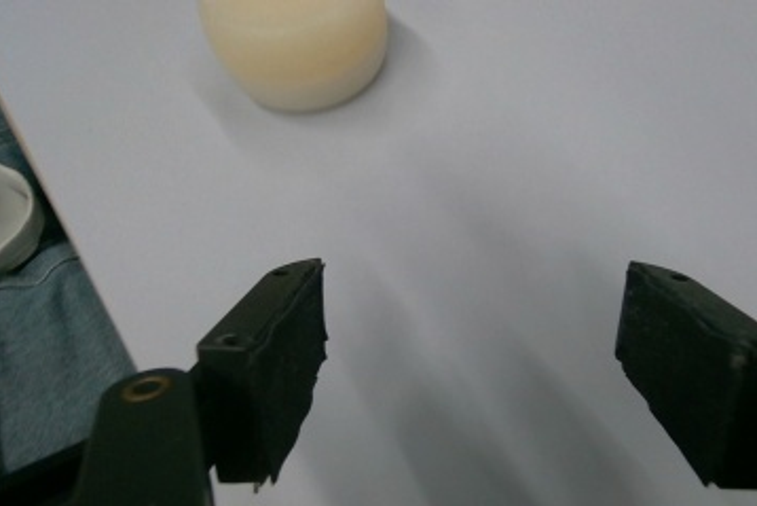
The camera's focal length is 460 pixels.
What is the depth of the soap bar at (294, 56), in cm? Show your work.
Actual span ~ 5.8 cm
Endpoints: (216, 56), (383, 56)
Span in the image = 383 - 216 = 167 px
Distance from the camera = focal length * actual span / span in the image = 460 * 5.8 / 167 = 16.0 cm
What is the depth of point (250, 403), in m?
0.06
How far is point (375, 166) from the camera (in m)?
0.16
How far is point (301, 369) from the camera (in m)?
0.08
